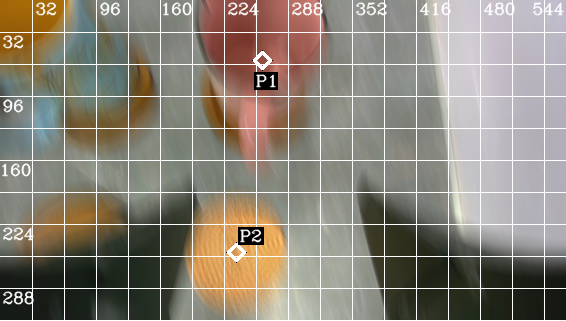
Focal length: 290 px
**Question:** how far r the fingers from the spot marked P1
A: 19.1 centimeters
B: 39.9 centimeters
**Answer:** A: 19.1 centimeters

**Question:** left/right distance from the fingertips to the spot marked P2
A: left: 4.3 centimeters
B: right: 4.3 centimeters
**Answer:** A: left: 4.3 centimeters

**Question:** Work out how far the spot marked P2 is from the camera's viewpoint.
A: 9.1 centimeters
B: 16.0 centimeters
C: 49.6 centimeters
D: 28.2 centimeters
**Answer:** D: 28.2 centimeters

